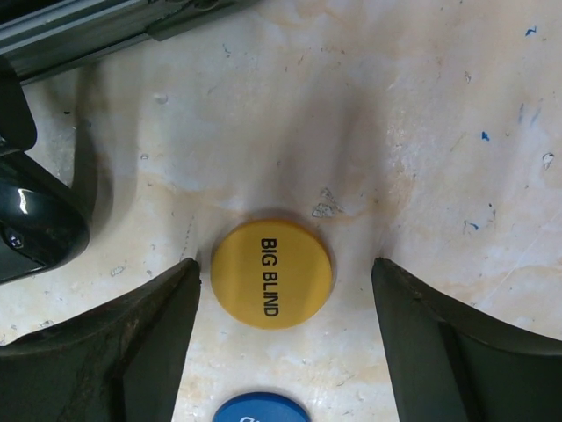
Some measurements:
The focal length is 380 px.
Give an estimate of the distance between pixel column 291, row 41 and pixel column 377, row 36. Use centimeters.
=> 2.8 centimeters.
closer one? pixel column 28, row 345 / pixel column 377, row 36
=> Pixel column 28, row 345.
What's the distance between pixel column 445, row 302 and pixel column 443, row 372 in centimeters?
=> 2.1 centimeters.
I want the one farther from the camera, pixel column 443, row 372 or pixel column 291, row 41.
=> Pixel column 291, row 41.
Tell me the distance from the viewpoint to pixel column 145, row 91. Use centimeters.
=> 13.2 centimeters.
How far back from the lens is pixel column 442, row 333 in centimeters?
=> 8.0 centimeters.
